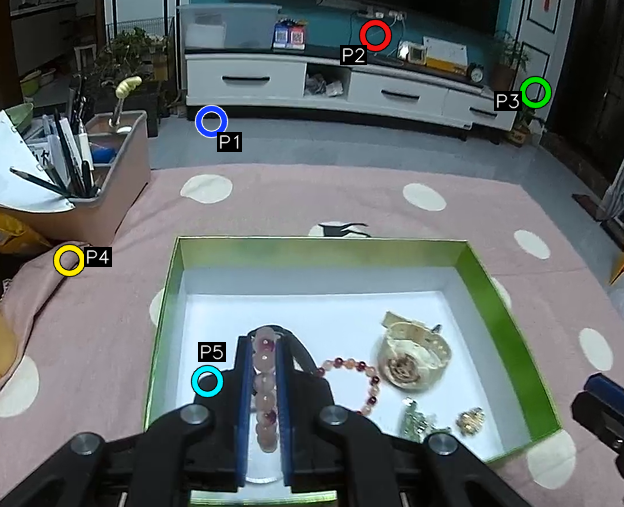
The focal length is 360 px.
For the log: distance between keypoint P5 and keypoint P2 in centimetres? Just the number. 223
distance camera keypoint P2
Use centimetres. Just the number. 182
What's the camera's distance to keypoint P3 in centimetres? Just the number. 214
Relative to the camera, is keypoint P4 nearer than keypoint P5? No.
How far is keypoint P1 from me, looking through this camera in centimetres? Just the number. 174
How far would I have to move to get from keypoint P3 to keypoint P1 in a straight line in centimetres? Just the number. 239
